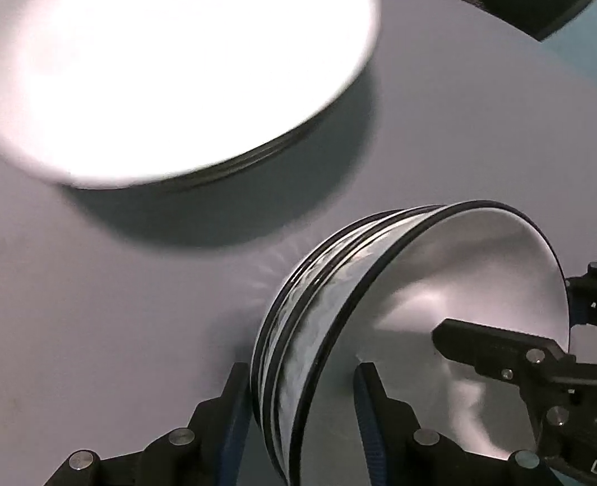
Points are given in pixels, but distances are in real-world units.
Please give distance of the point at <36, 267> from the point at <504, 374>.
About 19.7 cm.
Along the optical axis, what's the offset from the point at <490, 337> to the point at <202, 87>?
About 3.3 cm.
checking depth order, the point at <504, 374> or the point at <36, 267> nearer the camera?
The point at <504, 374>.
